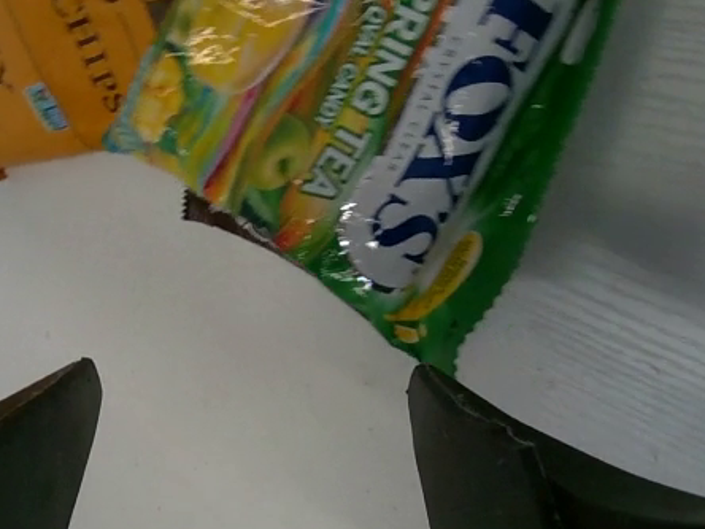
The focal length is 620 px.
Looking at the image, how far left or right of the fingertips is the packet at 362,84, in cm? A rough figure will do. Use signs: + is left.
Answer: -3
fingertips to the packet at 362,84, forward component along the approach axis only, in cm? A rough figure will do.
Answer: 8
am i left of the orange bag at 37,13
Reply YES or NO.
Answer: NO
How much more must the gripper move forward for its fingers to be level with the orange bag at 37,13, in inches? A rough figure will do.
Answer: 8
